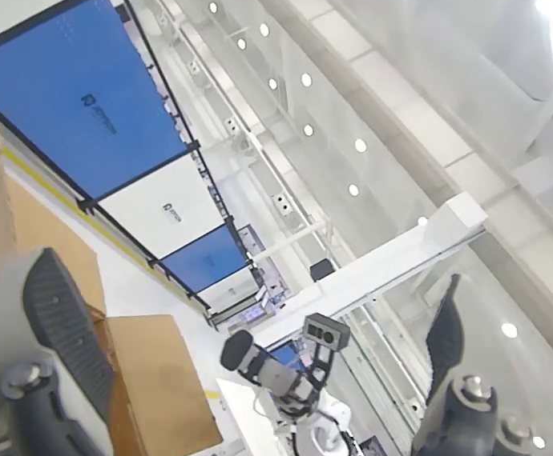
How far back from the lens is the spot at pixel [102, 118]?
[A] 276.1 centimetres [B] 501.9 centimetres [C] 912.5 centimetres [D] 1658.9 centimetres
[A]
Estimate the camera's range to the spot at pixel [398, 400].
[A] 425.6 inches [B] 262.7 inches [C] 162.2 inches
[B]
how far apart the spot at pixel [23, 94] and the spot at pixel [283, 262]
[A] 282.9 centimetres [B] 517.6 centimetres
[B]
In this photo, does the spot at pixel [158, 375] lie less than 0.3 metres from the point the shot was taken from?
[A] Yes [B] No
[B]
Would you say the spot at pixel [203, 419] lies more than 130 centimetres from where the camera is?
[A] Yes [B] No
[B]
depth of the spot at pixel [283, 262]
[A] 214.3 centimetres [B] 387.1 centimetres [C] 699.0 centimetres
[C]
